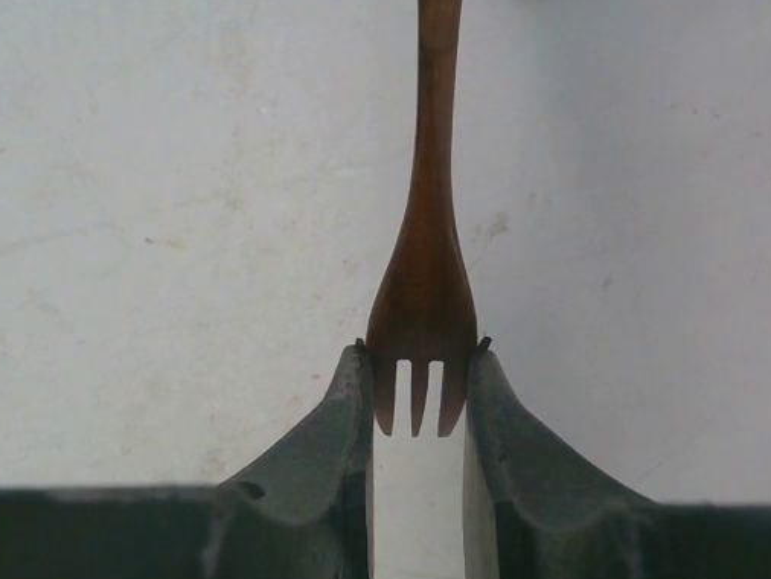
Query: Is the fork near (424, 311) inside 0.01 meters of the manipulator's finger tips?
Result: No.
